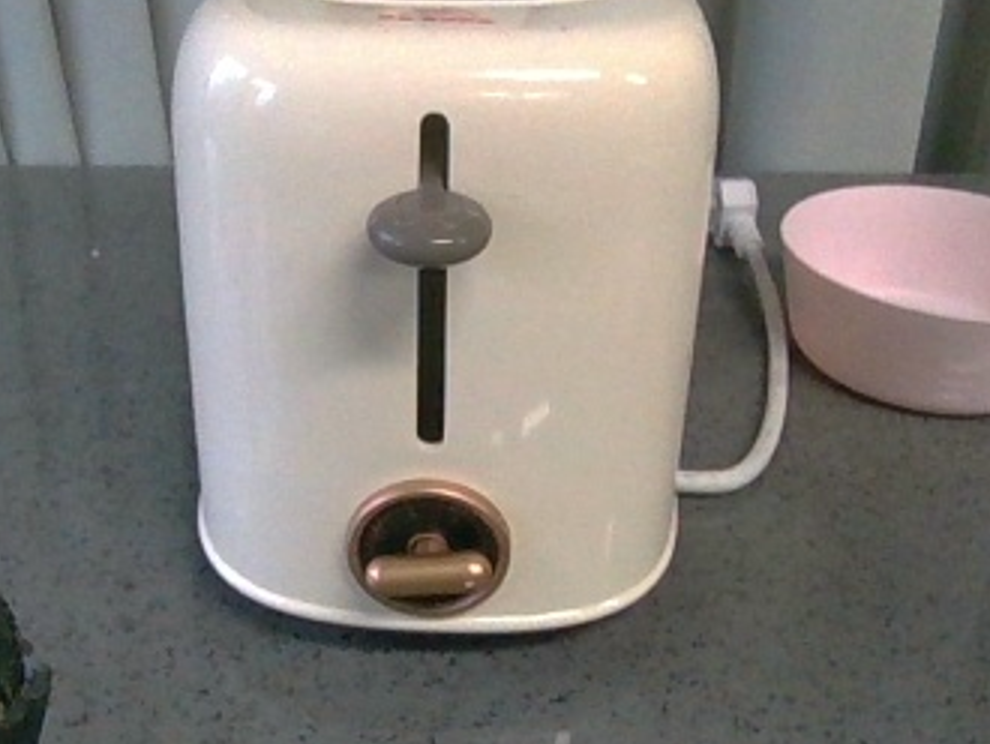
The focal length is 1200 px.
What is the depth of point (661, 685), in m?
0.301
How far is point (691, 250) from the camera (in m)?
0.267
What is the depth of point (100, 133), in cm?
62.4
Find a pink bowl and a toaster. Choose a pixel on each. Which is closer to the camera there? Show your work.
Pink bowl: pixel (919, 343), depth ≈ 39.3 cm
Toaster: pixel (445, 181), depth ≈ 24.2 cm
Comparison: 24.2 < 39.3
Closer to the camera: toaster
